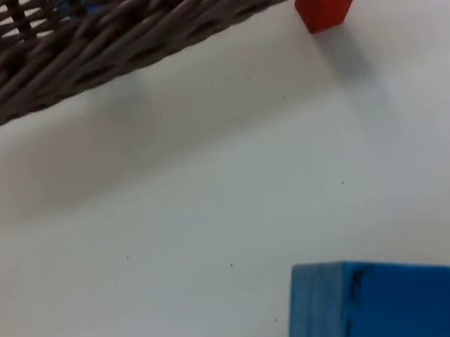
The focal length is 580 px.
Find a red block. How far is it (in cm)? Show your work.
Pixel: (321, 10)
Edges: (298, 14), (346, 14)
Span in the image = 346 − 298 = 48 px
Actual span ≈ 3.4 cm
Distance from the camera = focal length × actual span / span in the image = 580 × 3.4 / 48 = 41.1 cm
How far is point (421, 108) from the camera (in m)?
0.411
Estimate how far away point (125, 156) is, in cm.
37.6
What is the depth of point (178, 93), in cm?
39.5
